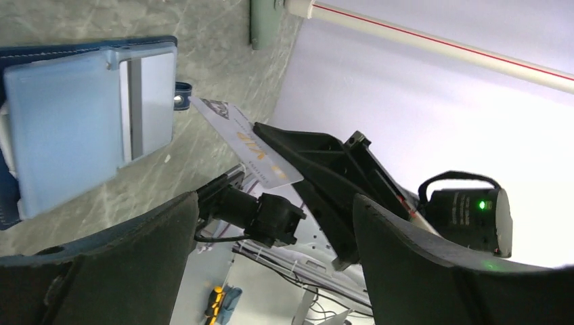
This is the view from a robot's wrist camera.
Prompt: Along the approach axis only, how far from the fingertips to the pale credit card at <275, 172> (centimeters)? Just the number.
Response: 3.8

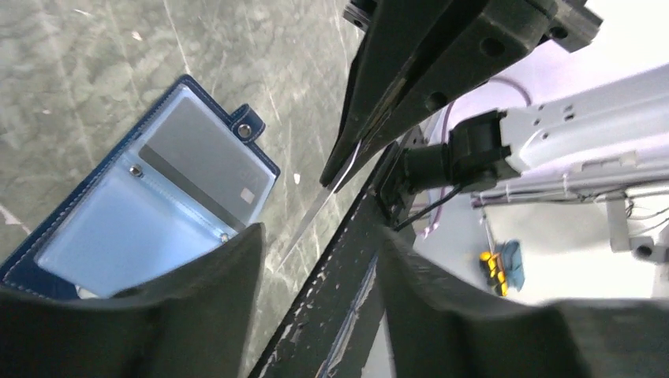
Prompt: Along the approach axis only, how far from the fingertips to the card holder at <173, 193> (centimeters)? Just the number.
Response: 4.6

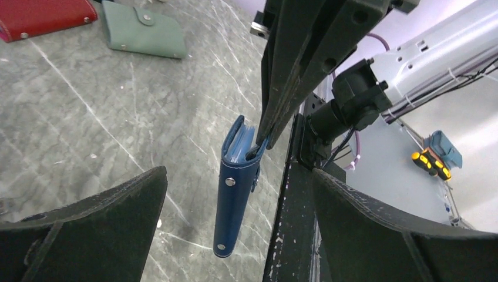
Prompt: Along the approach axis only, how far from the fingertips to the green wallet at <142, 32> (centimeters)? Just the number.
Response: 25.7

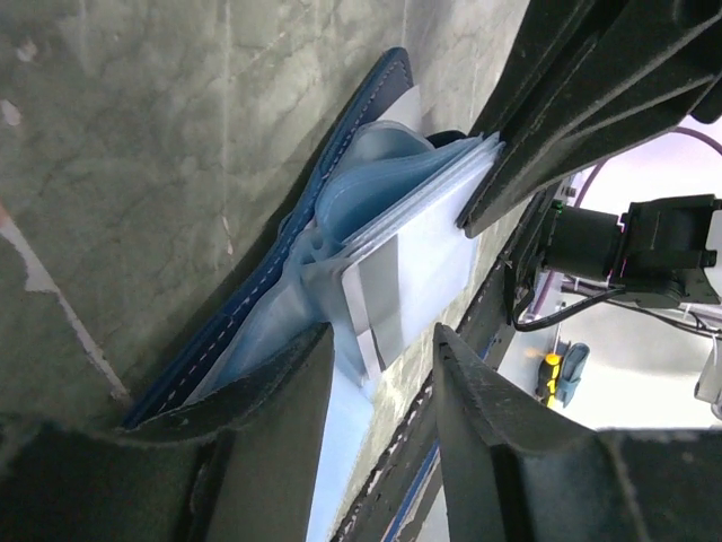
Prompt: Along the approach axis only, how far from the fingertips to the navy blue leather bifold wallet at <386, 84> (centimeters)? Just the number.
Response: 6.0

